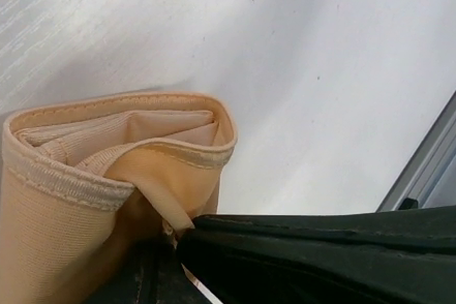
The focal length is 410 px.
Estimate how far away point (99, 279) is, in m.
0.120
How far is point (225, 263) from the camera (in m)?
0.110
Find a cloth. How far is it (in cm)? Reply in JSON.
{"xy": [104, 172], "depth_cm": 10.5}
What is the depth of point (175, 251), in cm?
12.8
